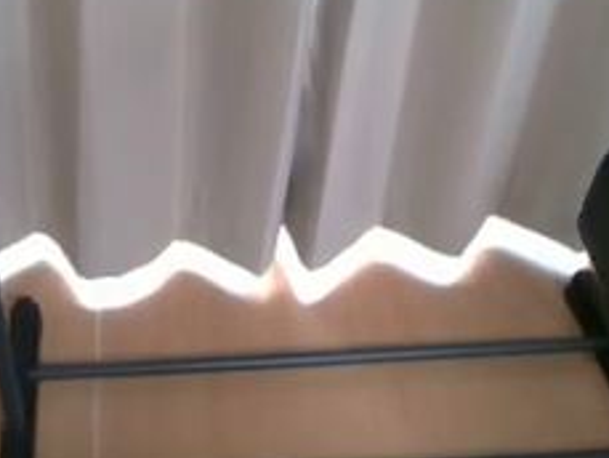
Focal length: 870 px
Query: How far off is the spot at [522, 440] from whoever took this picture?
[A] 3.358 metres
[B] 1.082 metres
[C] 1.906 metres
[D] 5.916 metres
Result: [B] 1.082 metres
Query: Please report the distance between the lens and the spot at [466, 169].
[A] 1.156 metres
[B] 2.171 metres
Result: [A] 1.156 metres
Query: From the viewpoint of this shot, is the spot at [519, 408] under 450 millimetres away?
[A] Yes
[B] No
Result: [B] No
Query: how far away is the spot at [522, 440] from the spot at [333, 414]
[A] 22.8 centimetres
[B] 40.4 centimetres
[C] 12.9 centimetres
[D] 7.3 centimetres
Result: [A] 22.8 centimetres
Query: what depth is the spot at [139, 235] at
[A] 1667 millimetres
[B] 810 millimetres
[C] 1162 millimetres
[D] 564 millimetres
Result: [C] 1162 millimetres
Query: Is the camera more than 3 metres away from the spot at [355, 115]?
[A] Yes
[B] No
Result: [B] No
